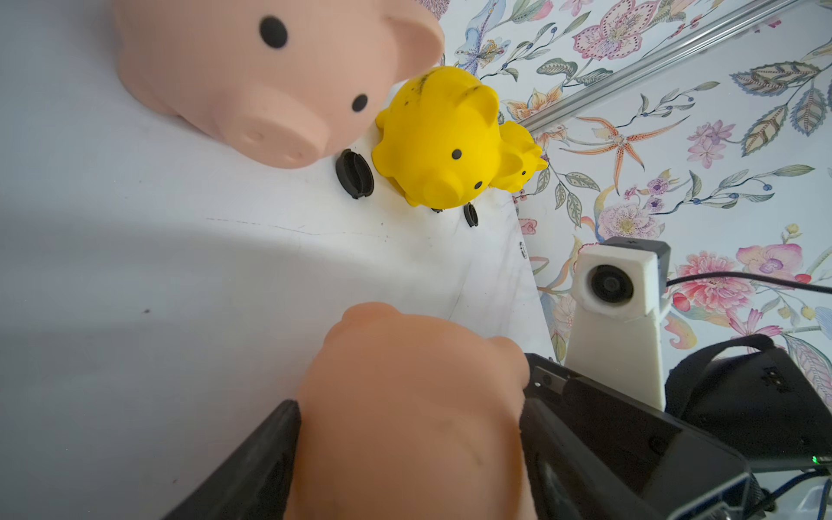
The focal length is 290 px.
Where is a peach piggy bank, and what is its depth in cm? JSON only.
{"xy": [278, 74], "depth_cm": 9.1}
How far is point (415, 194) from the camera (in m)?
0.244
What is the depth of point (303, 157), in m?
0.118
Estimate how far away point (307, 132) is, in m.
0.108
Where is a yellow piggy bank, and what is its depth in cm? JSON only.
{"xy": [440, 154], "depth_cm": 21.5}
